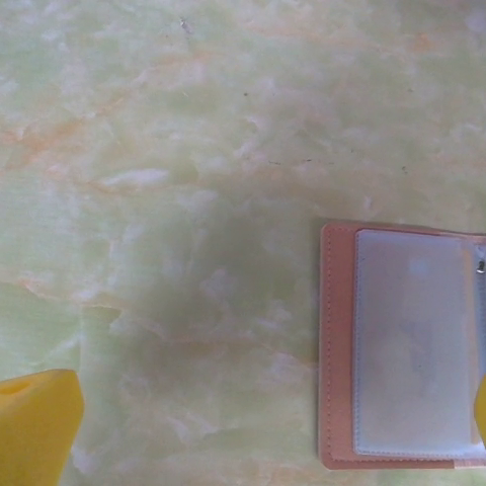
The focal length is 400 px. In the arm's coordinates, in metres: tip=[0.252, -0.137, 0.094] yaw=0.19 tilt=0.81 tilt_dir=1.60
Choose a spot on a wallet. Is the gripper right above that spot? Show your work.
Wallet: at (429, 309)
Going straight down, the gripper lands at: (247, 363)
Error right in the image ~ 0.082 m
Error up in the image ~ 0.025 m
Image right, in the arm's axes = (cos(yaw), sin(yaw)) = (cos(0.19), sin(0.19)) = (0.982, 0.189)
Image up, in the arm's axes = (-sin(yaw), cos(yaw)) = (-0.189, 0.982)
Move = error right * image right + error up * image up = 0.082 * (0.982, 0.189) + 0.025 * (-0.189, 0.982) = (0.076, 0.040) m
New position = tip + move = (0.252, -0.137) + (0.076, 0.040) = (0.328, -0.097) m
Length of the move = sqrt(0.076**2 + 0.040**2) = 0.086 m
Lined up (within 0.02 m)? 0.086 >= 0.02, so no
